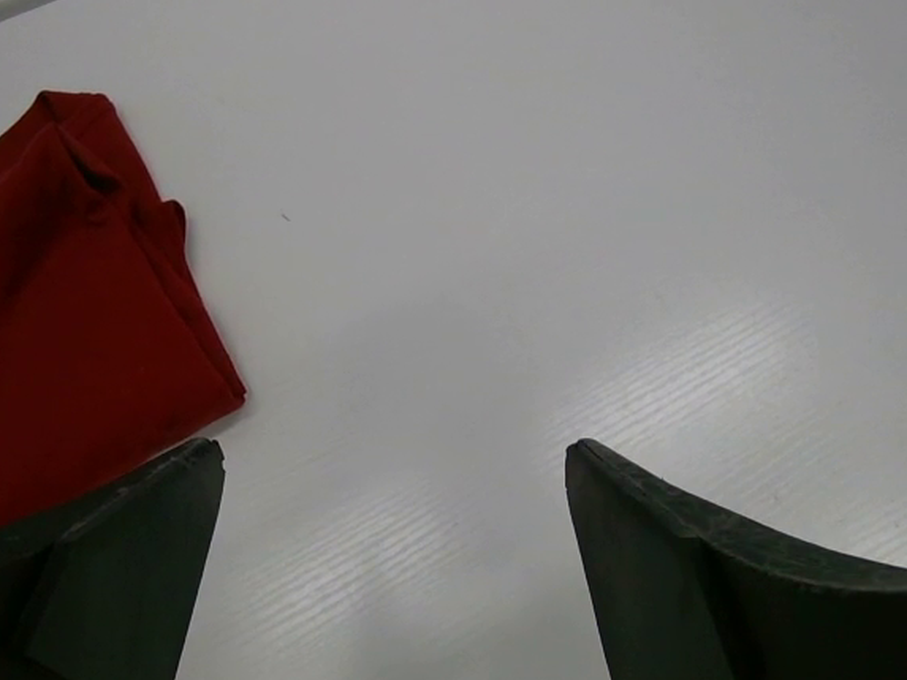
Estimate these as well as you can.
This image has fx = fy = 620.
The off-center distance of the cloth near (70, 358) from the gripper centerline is 16.6 cm to the left.
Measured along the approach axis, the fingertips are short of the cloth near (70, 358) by 12.0 cm.
